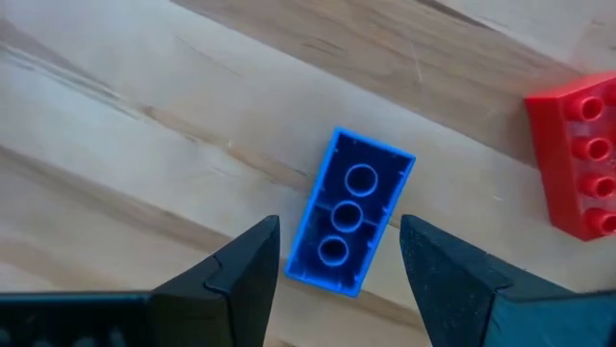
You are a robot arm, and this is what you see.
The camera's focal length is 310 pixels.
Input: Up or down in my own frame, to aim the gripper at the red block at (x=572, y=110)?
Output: In the gripper's own frame, the vertical direction toward the red block at (x=572, y=110) is up.
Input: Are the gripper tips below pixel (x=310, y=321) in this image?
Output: No.
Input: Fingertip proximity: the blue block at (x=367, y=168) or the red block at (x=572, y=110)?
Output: Of the blue block at (x=367, y=168) and the red block at (x=572, y=110), the one closer to the gripper's fingertips is the blue block.
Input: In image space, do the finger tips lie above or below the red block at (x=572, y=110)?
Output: In the frame, the finger tips are below the red block at (x=572, y=110).
